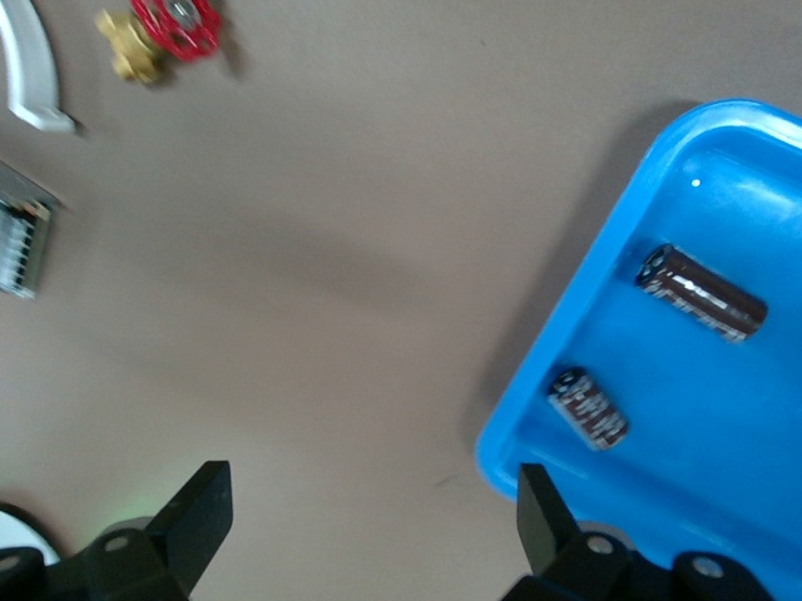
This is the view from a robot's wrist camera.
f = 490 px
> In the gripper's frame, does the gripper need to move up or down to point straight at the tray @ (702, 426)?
down
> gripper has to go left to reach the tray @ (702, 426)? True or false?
False.
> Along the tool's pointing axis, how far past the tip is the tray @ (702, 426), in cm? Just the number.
14.0
